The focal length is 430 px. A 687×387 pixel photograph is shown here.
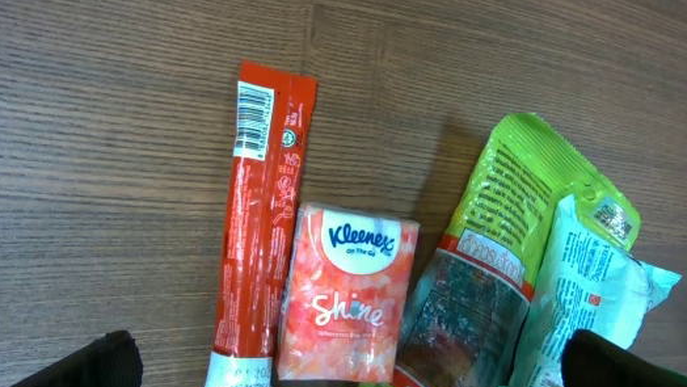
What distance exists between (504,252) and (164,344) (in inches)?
6.44

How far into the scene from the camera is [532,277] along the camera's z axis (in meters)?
0.220

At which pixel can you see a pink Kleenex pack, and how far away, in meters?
(346, 293), 0.179 meters

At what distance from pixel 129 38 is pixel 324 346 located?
14.9cm

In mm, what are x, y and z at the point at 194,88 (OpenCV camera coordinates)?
(-63, -44, 182)

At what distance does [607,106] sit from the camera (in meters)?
0.266

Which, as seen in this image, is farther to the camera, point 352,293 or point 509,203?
point 509,203

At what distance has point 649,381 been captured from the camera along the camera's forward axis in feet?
0.221

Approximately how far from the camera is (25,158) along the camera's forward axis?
16.3cm

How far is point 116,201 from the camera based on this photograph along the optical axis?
0.571ft

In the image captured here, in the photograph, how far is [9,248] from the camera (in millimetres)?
162

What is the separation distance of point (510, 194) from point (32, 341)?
0.724 ft

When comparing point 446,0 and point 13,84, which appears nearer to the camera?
point 13,84

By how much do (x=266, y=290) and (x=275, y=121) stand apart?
0.073 m

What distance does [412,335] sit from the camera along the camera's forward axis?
0.206 meters

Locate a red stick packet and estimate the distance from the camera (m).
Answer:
(261, 228), 0.184 m

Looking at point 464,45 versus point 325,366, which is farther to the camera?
point 464,45

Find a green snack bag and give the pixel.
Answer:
(497, 281)

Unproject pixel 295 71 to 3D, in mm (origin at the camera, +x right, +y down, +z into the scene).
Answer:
(-22, -56, 197)

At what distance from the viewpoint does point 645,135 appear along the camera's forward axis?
279mm
